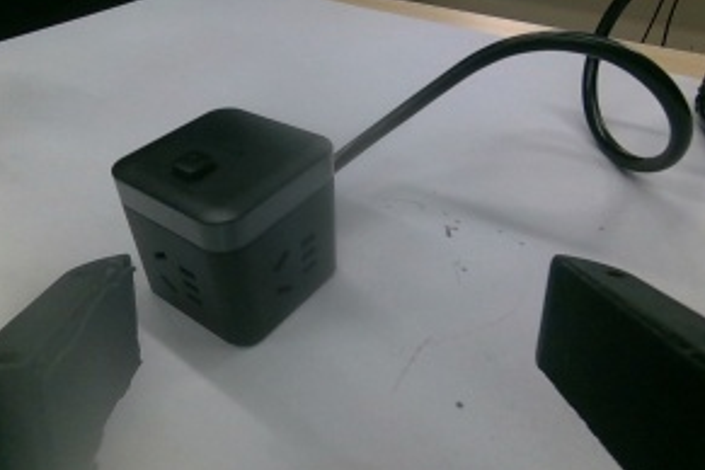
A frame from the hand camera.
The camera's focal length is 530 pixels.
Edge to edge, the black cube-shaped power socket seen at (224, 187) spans 0.074 m.
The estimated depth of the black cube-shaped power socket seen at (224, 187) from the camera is 0.163 m.
